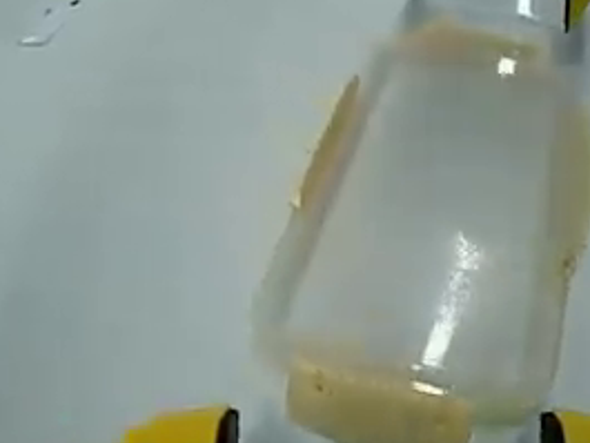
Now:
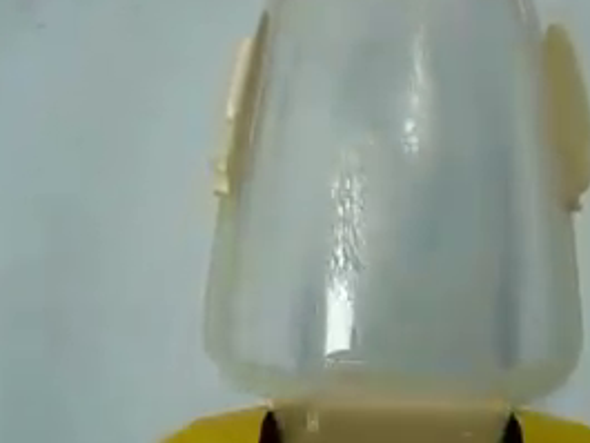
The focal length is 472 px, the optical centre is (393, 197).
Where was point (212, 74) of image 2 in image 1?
out of view
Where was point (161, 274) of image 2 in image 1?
[292, 47]
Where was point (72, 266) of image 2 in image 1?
[187, 43]
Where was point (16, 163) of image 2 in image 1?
out of view
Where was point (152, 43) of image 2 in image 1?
out of view
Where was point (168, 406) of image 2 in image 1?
[266, 153]
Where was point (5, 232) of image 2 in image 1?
[113, 28]
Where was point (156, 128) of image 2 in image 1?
out of view
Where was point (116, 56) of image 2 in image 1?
out of view
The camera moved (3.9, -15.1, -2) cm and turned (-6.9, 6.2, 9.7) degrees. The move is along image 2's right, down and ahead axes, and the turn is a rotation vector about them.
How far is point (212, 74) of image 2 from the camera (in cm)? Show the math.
Match in image 1: out of view, so can't triangulate
Depth ≈ 32.8 cm
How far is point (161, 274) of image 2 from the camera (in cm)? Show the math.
Match in image 1: (292, 47)
Lens distortion: too large to triangulate
Depth ≈ 25.9 cm
